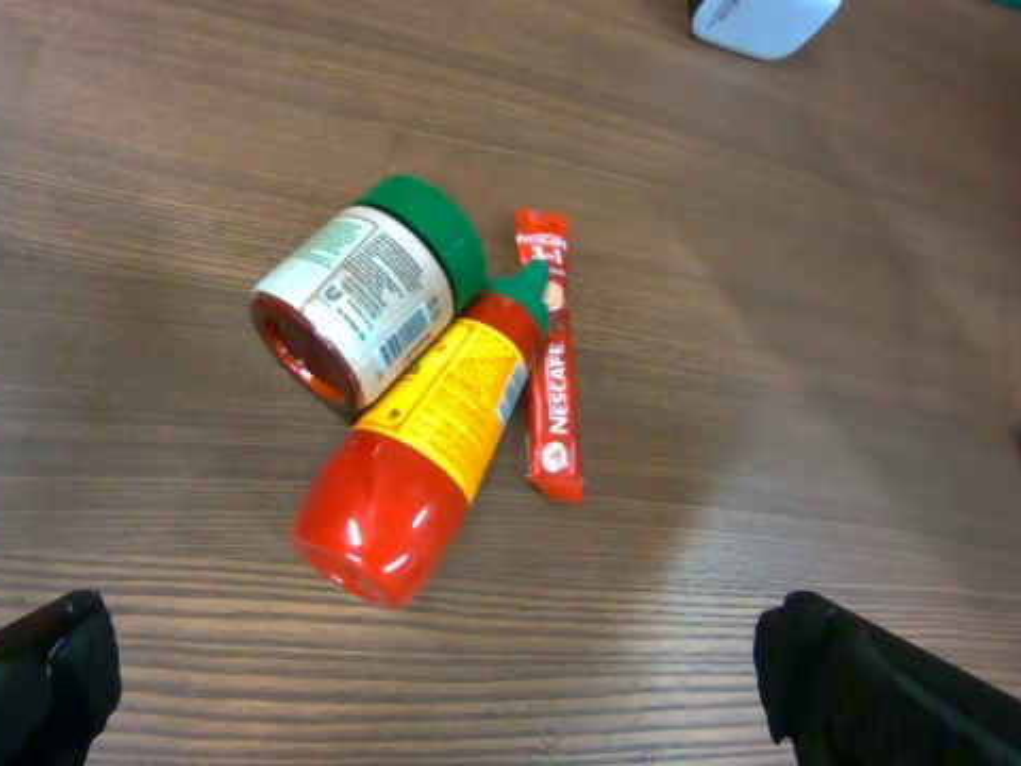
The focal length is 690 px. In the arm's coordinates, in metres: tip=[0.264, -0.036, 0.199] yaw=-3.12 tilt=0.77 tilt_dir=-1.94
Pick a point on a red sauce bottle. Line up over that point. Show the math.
Red sauce bottle: pixel (396, 486)
Where the gripper would land: (269, 577)
Offset right in the image ≈ 0.038 m
Offset up in the image ≈ 0.035 m
Image right, in the arm's axes = (cos(yaw), sin(yaw)) = (cos(-3.12), sin(-3.12)) = (-1.000, -0.022)
Image up, in the arm's axes = (-sin(yaw), cos(yaw)) = (0.022, -1.000)
Move = offset right × image right + offset up × image up = 0.038 × (-1.000, -0.022) + 0.035 × (0.022, -1.000) = (-0.037, -0.036) m
Target = tip + move = (0.264, -0.036) + (-0.037, -0.036) = (0.227, -0.072) m
Length of the move = √((-0.037)² + (-0.036)²) = 0.052 m
Lined up already (within 0.02 m)? 0.052 ≥ 0.02, so no
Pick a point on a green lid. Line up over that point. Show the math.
Green lid: pixel (400, 194)
Where the gripper would land: (269, 577)
Offset right in the image ≈ 0.035 m
Offset up in the image ≈ 0.153 m
Image right, in the arm's axes = (cos(yaw), sin(yaw)) = (cos(-3.12), sin(-3.12)) = (-1.000, -0.022)
Image up, in the arm's axes = (-sin(yaw), cos(yaw)) = (0.022, -1.000)
Move = offset right × image right + offset up × image up = 0.035 × (-1.000, -0.022) + 0.153 × (0.022, -1.000) = (-0.032, -0.154) m
Target = tip + move = (0.264, -0.036) + (-0.032, -0.154) = (0.232, -0.190) m
Length of the move = √((-0.032)² + (-0.154)²) = 0.157 m
Lined up already (within 0.02 m)? 0.157 ≥ 0.02, so no
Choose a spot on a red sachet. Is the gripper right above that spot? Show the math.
Red sachet: pixel (543, 226)
Where the gripper would land: (269, 577)
Offset right in the image ≈ 0.129 m
Offset up in the image ≈ 0.180 m
Image right, in the arm's axes = (cos(yaw), sin(yaw)) = (cos(-3.12), sin(-3.12)) = (-1.000, -0.022)
Image up, in the arm's axes = (-sin(yaw), cos(yaw)) = (0.022, -1.000)
Move = offset right × image right + offset up × image up = 0.129 × (-1.000, -0.022) + 0.180 × (0.022, -1.000) = (-0.125, -0.183) m
Target = tip + move = (0.264, -0.036) + (-0.125, -0.183) = (0.139, -0.219) m
Length of the move = √((-0.125)² + (-0.183)²) = 0.222 m
Lined up (within 0.02 m)? 0.222 ≥ 0.02, so no
